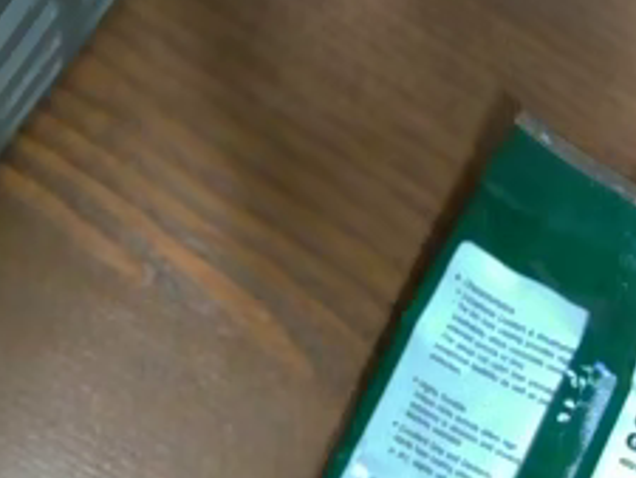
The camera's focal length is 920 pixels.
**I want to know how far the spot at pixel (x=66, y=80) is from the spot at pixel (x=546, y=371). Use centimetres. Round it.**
Estimated: 18 cm.

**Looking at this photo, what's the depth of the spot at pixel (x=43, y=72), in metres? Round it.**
Its depth is about 0.23 m.

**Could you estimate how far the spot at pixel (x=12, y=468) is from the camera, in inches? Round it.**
I'd estimate 11 in.

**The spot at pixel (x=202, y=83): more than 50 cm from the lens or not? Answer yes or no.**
No

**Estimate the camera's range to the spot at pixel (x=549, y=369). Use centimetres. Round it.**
The camera is 29 cm from the spot at pixel (x=549, y=369).

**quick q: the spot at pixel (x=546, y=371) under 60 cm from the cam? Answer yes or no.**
Yes

